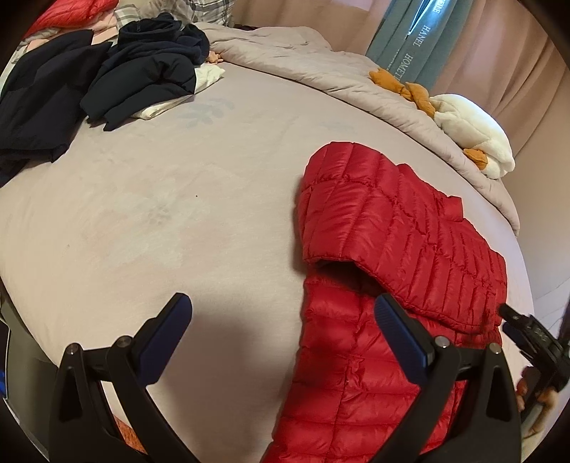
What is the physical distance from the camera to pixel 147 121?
12.20 inches

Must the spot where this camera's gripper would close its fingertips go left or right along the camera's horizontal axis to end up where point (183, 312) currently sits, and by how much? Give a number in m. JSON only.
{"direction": "left", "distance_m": 0.049}

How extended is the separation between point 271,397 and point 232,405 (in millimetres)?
36

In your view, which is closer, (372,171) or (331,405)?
(331,405)

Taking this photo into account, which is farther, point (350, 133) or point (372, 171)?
point (350, 133)

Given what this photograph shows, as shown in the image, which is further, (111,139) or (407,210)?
(111,139)

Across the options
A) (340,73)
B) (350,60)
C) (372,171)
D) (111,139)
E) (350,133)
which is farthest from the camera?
(350,60)

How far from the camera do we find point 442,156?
1.899ft

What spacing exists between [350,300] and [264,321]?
0.087 m

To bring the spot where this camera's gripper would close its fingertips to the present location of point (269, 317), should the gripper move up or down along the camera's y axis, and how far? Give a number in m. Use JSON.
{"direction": "down", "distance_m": 0.043}

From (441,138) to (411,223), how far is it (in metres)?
0.638

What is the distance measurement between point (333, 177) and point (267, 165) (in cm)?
13.4

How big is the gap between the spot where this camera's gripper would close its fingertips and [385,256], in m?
0.095

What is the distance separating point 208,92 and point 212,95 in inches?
0.81

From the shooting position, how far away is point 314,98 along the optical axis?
0.526 metres

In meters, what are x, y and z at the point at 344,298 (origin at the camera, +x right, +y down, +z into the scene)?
(0.058, 0.063, 0.204)

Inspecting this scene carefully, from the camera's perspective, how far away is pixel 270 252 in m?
0.235

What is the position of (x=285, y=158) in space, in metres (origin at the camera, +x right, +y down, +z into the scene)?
(0.000, -0.120, 0.333)

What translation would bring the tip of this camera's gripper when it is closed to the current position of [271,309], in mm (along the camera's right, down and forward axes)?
(-14, 37, 70)

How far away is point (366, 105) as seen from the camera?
0.565 metres

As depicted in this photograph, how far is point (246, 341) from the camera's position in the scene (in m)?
0.177

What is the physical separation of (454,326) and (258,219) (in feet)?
0.941

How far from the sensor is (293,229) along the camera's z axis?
260 mm

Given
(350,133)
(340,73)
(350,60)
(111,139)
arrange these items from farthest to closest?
(350,60)
(340,73)
(350,133)
(111,139)

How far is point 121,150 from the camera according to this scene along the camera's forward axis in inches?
10.26

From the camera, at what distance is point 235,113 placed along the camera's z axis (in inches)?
14.98

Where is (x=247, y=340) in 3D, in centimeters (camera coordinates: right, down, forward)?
(-3.4, 9.5, 17.8)
